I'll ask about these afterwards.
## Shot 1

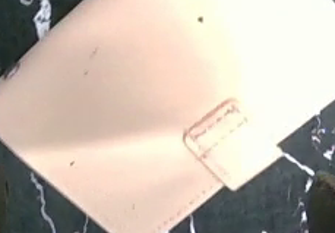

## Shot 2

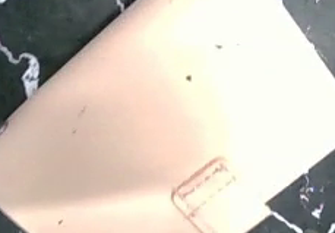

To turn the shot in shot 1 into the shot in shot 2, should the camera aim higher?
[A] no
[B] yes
[B] yes

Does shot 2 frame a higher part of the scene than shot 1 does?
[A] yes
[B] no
[A] yes

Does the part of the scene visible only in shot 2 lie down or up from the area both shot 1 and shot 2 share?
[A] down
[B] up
[B] up

